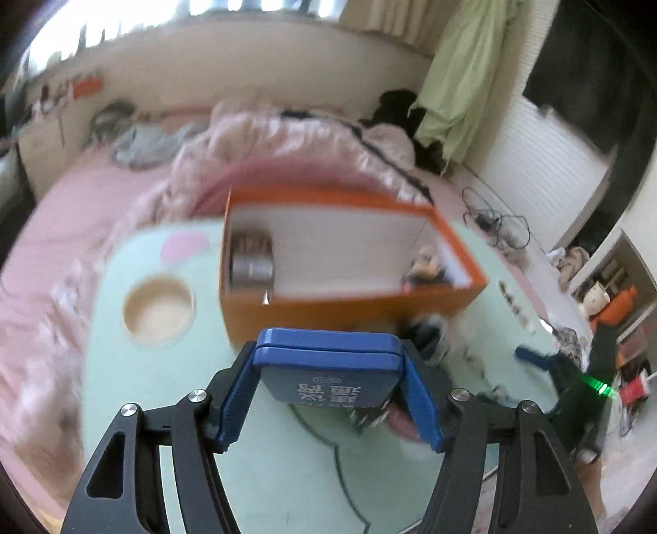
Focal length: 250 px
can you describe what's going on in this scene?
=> a gripper with black arms is over a pale green table set on a bed with pink bedding. an open orange box with a white inside sits on the table with a couple of small items in it. there's clutter on the shelves to the right and a bright window at the back.
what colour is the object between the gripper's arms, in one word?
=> blue
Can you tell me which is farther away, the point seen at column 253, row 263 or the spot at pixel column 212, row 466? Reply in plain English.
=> Farther: the point seen at column 253, row 263
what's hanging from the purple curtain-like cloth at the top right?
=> that hanging cloth is light green, not purple
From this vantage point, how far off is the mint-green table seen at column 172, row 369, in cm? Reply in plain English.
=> 15.9 centimetres or so.
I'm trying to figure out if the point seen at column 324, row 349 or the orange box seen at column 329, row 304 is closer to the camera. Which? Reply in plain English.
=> Looks like the point seen at column 324, row 349.
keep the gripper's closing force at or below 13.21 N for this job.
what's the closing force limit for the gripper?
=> 13.21 N
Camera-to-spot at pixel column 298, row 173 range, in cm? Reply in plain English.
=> The depth is 31.8 centimetres.
